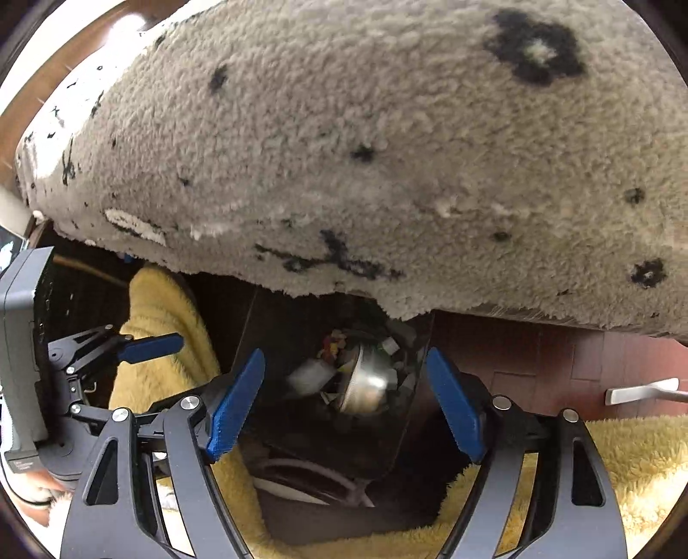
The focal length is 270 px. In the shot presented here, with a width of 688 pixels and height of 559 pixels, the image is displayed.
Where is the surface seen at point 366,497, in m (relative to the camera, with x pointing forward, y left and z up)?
(0.304, -0.035, -0.326)

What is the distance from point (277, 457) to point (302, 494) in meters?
0.103

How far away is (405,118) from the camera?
2.55 inches

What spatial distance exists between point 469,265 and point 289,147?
96 mm

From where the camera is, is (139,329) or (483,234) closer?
(483,234)

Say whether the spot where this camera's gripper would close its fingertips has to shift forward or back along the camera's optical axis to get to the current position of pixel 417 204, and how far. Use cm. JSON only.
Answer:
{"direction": "back", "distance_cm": 3.5}

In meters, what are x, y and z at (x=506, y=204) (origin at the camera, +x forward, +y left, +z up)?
(0.077, -0.057, 0.028)

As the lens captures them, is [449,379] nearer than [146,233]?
Yes

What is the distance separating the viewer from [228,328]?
0.518 meters

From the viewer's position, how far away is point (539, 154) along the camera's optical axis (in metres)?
0.056

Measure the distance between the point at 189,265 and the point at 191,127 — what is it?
188 millimetres

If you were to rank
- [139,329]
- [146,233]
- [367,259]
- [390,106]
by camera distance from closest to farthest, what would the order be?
[390,106] < [367,259] < [146,233] < [139,329]

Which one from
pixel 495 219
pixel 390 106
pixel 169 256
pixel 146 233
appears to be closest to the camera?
pixel 390 106

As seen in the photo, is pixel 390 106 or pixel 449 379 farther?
pixel 449 379

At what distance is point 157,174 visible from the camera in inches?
4.44

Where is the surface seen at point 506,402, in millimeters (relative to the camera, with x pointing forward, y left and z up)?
(70, -54, -40)

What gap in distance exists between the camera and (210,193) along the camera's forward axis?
0.120 metres

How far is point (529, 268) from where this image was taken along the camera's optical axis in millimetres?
103

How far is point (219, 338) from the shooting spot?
510 millimetres

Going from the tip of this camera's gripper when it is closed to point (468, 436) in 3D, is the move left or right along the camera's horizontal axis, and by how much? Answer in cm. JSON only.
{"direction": "right", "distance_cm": 3.9}

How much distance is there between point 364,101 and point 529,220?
2.80 inches

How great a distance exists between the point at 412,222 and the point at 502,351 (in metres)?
0.425

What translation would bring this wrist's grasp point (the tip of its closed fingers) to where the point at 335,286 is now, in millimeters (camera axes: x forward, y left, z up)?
(80, 7, 33)

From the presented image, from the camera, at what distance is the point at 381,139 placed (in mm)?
74

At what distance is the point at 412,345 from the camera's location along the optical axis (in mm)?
240

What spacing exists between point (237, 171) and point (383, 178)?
0.208ft

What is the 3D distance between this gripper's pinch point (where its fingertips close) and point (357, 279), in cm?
5.4
